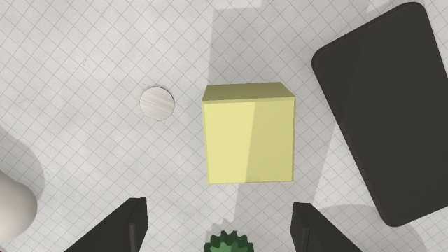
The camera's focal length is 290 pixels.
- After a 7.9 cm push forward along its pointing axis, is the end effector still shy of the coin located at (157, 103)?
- yes
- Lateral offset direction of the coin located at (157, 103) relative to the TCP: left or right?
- left
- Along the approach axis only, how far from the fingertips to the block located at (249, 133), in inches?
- 2.0 in
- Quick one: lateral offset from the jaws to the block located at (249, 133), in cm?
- right 1.6 cm
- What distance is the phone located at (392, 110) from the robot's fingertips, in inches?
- 5.9 in
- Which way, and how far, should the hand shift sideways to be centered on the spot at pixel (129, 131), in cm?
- left 6.8 cm
